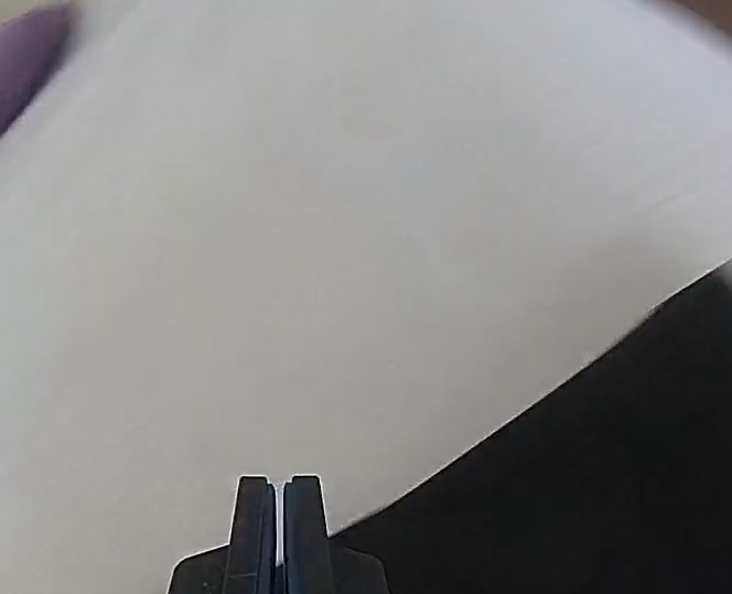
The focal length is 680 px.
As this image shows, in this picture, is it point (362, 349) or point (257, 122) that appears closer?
point (362, 349)

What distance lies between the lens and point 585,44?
0.845ft

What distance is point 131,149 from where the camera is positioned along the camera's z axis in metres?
0.53

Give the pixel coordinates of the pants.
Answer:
(686, 550)

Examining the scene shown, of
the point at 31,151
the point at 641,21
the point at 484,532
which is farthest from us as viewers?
the point at 31,151

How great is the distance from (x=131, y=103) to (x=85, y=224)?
164 millimetres

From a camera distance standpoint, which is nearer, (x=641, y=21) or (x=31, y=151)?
(x=641, y=21)

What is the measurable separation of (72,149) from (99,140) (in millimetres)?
70

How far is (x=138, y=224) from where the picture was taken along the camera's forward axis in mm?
436

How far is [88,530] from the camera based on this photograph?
0.957ft

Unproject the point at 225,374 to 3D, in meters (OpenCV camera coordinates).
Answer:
(-0.060, 0.033, 0.288)

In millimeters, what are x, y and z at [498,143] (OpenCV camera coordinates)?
(53, -60, 260)

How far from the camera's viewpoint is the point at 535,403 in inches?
7.62

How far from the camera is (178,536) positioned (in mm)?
253

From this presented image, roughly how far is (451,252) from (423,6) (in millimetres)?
175

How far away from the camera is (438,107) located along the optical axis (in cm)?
29.4

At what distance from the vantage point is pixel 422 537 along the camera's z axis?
0.19 meters

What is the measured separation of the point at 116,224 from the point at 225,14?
23.4 centimetres
